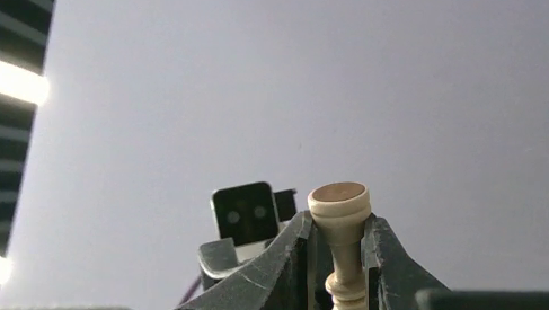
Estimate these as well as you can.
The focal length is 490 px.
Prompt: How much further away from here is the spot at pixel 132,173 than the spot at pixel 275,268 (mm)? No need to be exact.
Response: 614 mm

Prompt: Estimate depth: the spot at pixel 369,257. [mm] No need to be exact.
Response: 107 mm

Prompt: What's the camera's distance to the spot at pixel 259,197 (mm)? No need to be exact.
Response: 349 mm

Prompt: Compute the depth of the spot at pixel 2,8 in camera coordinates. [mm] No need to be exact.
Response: 2221 mm

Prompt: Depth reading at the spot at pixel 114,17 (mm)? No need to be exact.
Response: 726 mm

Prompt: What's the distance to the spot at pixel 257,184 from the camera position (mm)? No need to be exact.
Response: 350 mm

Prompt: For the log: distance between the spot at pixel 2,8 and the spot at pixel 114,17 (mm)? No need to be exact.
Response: 1777 mm

